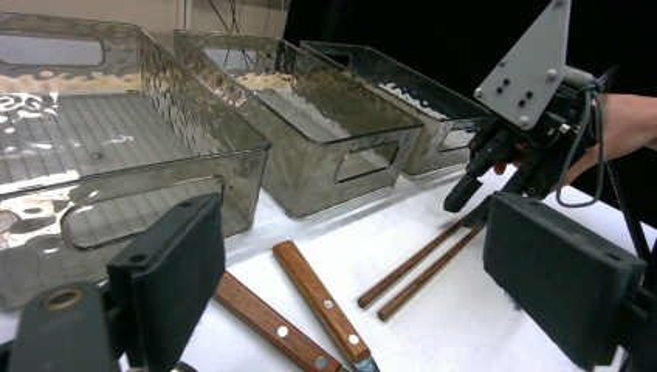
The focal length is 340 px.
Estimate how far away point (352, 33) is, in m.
1.260
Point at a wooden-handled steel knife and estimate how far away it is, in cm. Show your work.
Location: (233, 295)
Opposite edges: (270, 341), (286, 321)
Apparent size = √((286 - 270)² + (341 - 321)²) = 26 px
Physical size ≈ 1.4 cm
Distance = focal length · physical size / apparent size = 340 · 1.4 / 26 = 18.3 cm
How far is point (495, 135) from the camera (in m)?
0.315
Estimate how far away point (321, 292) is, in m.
0.220
